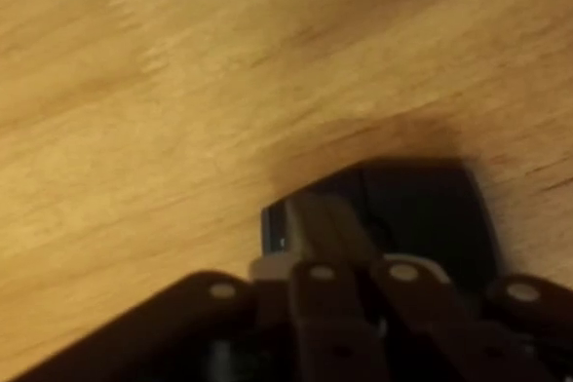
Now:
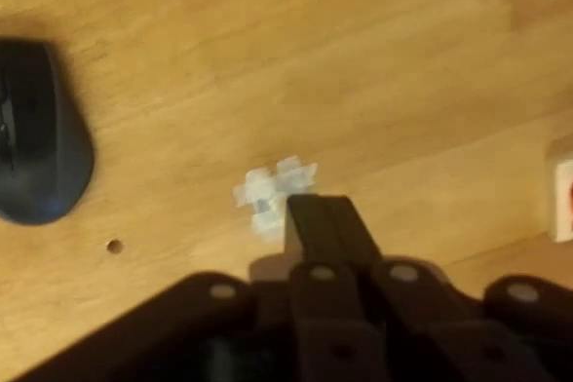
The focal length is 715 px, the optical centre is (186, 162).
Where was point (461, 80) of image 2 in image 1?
out of view
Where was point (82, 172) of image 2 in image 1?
out of view
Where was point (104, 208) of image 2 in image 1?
out of view
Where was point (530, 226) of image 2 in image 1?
out of view
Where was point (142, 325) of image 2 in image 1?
on the gripper
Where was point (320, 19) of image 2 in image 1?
out of view
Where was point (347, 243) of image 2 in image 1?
on the gripper
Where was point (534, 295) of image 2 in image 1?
on the gripper
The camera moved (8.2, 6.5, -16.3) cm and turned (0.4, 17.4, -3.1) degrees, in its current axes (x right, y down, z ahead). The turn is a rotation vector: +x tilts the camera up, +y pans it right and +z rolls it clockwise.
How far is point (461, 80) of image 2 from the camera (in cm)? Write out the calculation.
Same point in image 1: out of view, so can't triangulate
Depth ≈ 39.6 cm
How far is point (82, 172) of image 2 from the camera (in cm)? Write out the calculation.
Same point in image 1: out of view, so can't triangulate
Depth ≈ 38.2 cm
